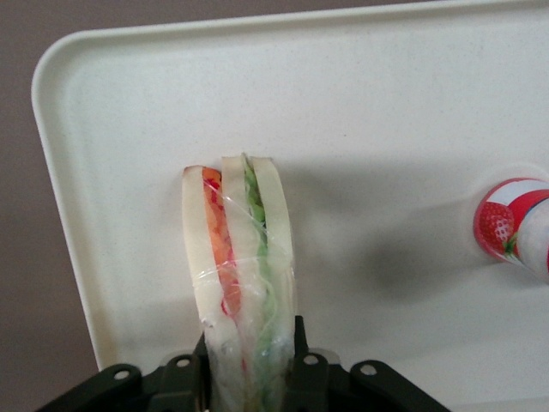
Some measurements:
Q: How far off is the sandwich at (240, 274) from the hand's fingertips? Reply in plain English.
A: The distance from the fingertips to the sandwich at (240, 274) is 48 mm.
